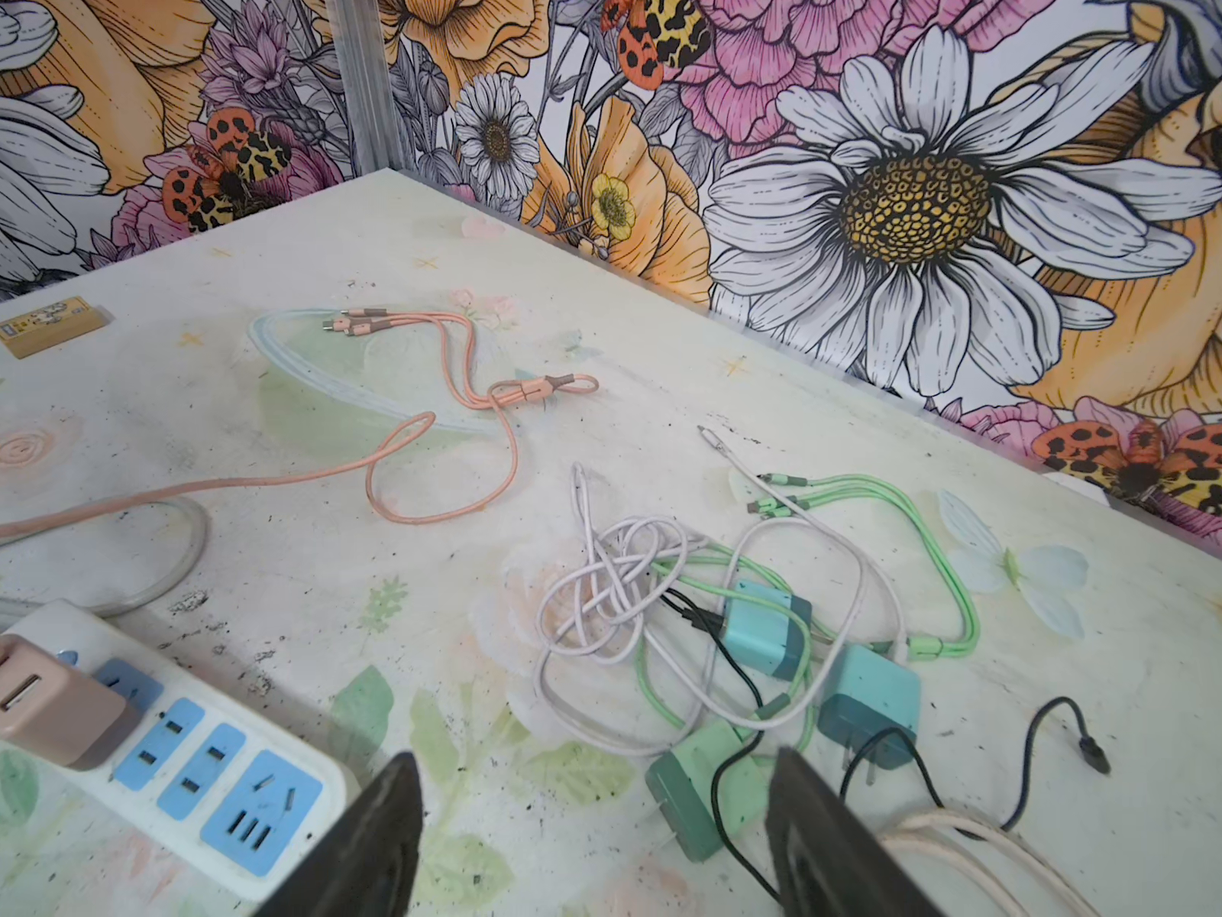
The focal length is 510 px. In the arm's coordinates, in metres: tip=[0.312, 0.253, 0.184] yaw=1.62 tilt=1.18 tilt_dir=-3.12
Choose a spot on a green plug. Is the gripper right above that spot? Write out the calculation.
Green plug: pixel (702, 782)
Going straight down, the gripper lands at: (559, 883)
Offset right in the image ≈ 0.063 m
Offset up in the image ≈ 0.033 m
Image right, in the arm's axes = (cos(yaw), sin(yaw)) = (cos(1.62), sin(1.62)) = (-0.049, 0.999)
Image up, in the arm's axes = (-sin(yaw), cos(yaw)) = (-0.999, -0.049)
Move = offset right × image right + offset up × image up = 0.063 × (-0.049, 0.999) + 0.033 × (-0.999, -0.049) = (-0.036, 0.061) m
Goal = tip + move = (0.312, 0.253) + (-0.036, 0.061) = (0.276, 0.314) m
Distance to move = √((-0.036)² + 0.061²) = 0.071 m
Lined up (within 0.02 m)? 0.071 ≥ 0.02, so no
